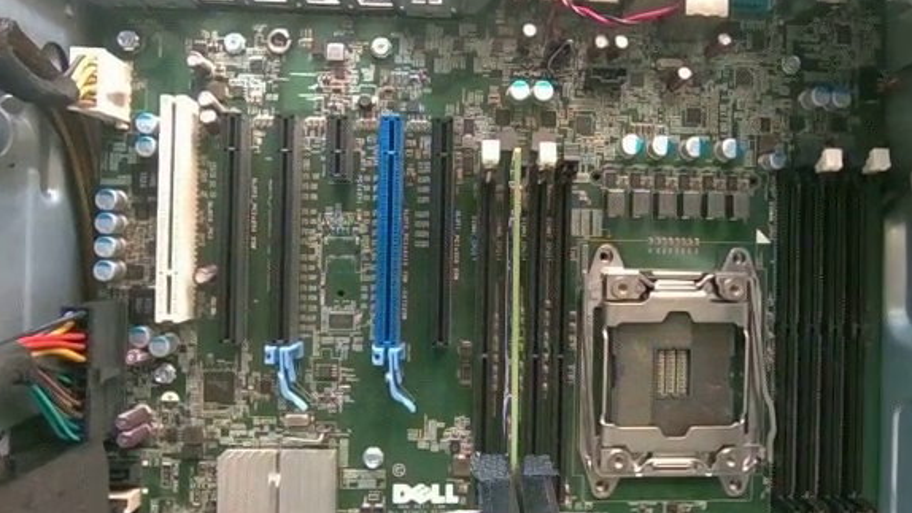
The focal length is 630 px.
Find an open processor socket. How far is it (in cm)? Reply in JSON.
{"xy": [669, 369], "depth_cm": 25.7}
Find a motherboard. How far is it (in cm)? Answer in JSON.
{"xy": [342, 285], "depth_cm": 25.3}
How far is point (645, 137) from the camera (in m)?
0.260
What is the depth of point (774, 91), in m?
0.264
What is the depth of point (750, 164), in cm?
26.3
